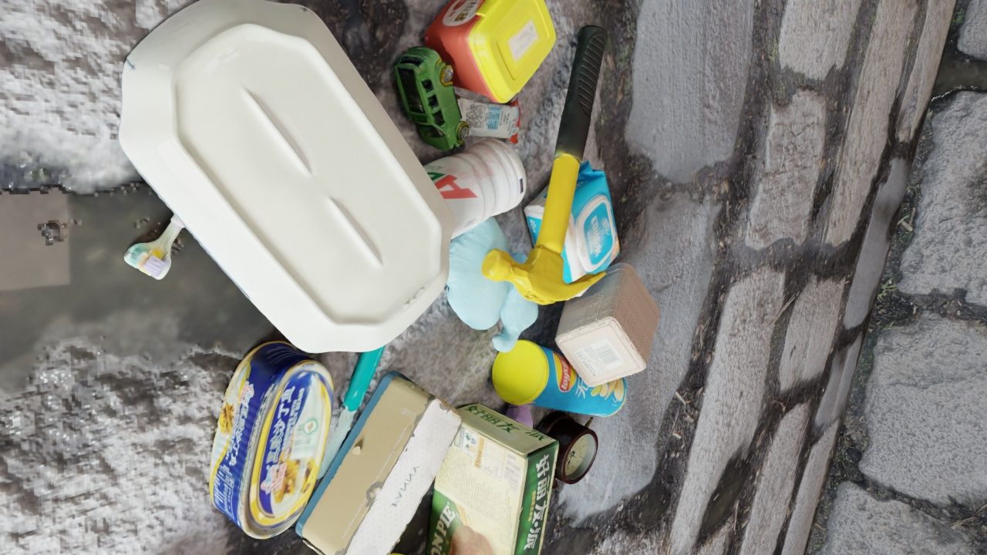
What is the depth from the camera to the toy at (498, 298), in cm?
70.8
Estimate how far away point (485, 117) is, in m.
0.650
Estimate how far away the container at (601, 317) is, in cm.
81.7
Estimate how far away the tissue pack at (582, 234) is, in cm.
79.3
